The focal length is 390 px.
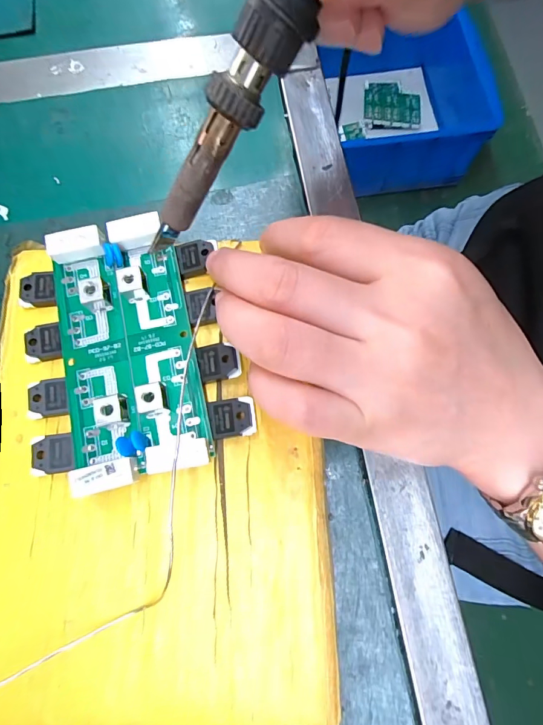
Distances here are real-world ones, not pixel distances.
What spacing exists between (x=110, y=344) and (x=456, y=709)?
195 millimetres

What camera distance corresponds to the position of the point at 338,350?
12.5 cm

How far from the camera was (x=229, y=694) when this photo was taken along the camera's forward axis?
0.460 feet

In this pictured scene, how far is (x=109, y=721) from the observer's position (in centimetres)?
14.1

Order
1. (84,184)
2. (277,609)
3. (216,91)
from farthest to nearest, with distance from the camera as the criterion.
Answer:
(84,184) → (277,609) → (216,91)

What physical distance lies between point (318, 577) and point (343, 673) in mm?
43

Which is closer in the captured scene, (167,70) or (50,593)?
(50,593)

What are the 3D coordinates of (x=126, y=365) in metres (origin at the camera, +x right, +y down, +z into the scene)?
(-0.060, 0.001, 0.161)

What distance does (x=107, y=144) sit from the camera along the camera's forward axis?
216 mm

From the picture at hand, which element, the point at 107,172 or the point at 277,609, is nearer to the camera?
the point at 277,609

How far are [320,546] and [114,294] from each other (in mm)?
134

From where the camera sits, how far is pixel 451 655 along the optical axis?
0.151 m

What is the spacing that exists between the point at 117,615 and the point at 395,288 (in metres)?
0.156

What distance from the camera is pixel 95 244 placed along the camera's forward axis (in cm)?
16.6

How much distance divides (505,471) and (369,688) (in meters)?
0.100

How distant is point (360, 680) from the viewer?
6.02 inches

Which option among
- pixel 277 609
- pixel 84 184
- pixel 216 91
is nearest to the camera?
pixel 216 91

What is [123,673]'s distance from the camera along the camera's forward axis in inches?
5.59

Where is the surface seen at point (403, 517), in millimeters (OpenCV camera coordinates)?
(55, 65, 164)

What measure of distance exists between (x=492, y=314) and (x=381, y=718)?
0.514ft

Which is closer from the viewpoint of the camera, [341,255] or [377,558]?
[341,255]

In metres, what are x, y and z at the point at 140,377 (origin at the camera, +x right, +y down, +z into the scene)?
(-0.054, 0.006, 0.160)

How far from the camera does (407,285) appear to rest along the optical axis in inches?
5.08
